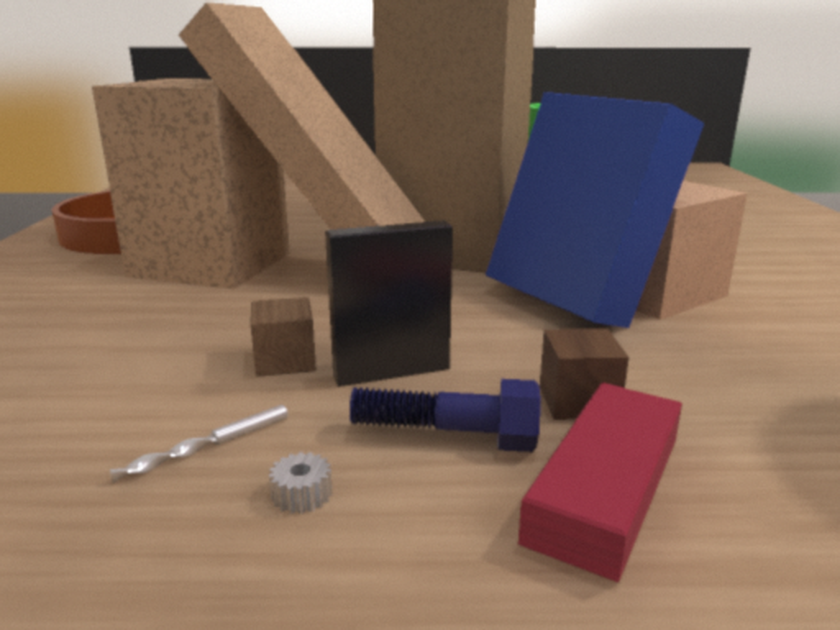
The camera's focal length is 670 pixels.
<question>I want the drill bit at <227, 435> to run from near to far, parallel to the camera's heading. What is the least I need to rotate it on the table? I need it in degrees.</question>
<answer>50 degrees.</answer>
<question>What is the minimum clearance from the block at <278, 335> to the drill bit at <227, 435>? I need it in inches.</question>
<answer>1.5 inches.</answer>
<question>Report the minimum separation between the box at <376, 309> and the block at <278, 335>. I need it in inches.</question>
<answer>0.4 inches.</answer>
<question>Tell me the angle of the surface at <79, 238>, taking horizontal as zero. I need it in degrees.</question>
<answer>89 degrees.</answer>
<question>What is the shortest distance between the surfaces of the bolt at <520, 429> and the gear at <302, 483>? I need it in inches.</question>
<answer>1.0 inches.</answer>
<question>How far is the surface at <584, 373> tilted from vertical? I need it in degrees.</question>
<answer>0 degrees.</answer>
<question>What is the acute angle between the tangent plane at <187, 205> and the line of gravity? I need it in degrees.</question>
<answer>0 degrees.</answer>
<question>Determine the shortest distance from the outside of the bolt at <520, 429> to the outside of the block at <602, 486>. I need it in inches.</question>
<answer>0.5 inches.</answer>
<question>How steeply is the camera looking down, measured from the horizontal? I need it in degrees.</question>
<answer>23 degrees.</answer>
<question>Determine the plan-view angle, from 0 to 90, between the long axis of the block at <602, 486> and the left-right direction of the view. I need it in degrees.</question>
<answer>60 degrees.</answer>
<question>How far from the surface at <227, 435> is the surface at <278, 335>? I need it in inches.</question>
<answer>2.5 inches.</answer>
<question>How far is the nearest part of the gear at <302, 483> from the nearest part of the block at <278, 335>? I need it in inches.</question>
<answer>3.3 inches.</answer>
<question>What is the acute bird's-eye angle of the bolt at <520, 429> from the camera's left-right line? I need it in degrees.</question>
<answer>6 degrees.</answer>
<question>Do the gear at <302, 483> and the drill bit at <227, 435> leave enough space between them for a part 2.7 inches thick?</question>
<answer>No.</answer>
